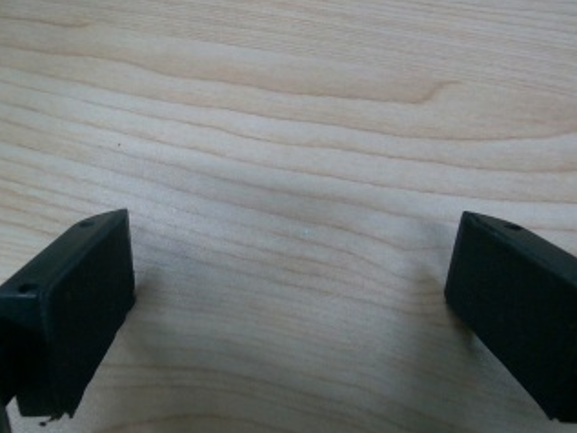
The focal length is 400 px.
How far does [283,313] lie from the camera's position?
9.9cm

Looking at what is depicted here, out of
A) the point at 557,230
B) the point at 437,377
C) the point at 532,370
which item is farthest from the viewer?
the point at 557,230

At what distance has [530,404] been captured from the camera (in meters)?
0.09

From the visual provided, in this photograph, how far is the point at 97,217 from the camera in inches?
3.16

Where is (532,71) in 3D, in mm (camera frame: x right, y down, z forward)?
(84, -50, 145)

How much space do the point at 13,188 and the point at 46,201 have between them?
0.01 m

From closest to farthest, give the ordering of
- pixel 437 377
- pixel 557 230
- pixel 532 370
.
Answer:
pixel 532 370, pixel 437 377, pixel 557 230

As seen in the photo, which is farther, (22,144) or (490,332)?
(22,144)

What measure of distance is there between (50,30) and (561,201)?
182 millimetres

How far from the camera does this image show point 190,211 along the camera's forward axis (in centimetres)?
11.0

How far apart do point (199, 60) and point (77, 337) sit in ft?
0.35

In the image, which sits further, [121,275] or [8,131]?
[8,131]

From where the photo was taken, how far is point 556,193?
12.2 centimetres

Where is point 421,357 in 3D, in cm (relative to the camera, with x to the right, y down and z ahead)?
(3.1, 3.4, 9.7)

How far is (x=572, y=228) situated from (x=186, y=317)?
0.11 m

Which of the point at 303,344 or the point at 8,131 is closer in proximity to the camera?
the point at 303,344

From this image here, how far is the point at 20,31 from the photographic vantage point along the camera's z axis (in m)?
0.14

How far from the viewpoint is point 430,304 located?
10.3 cm

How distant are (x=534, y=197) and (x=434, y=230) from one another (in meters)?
0.03

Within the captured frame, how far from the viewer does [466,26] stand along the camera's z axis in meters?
0.15

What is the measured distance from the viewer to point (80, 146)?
0.386 ft

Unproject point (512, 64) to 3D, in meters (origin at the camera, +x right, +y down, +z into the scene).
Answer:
(0.078, -0.053, 0.146)

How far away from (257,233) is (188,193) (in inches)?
0.94
